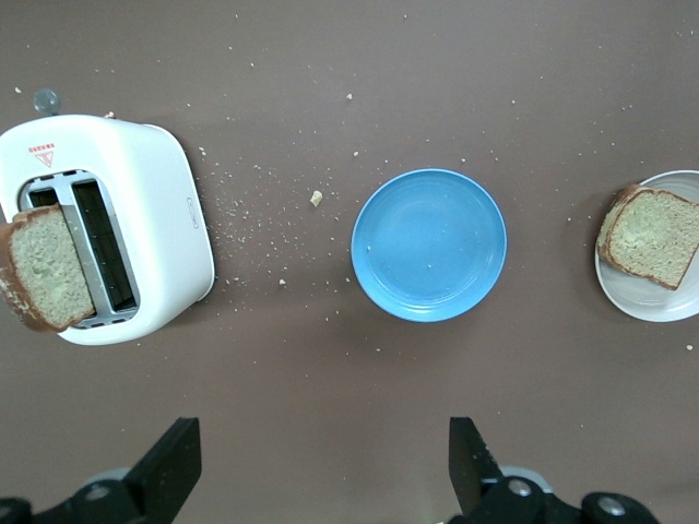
> Where does the bread slice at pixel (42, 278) lie, in m, relative to the point between the gripper's closed fingertips? Use camera axes x right, y down, z forward.
(-0.256, -0.052, 0.195)
> Please provide the x, y, z coordinates, in m, of the toaster in a frame centered at the closed fingertips of the gripper and aligned with the camera (x right, y down, z forward).
(-0.207, -0.147, 0.223)
